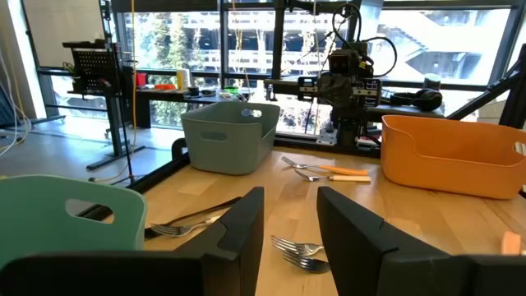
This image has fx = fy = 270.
distance from fingertips to the all-dark metal fork at 316,266: 0.258 m
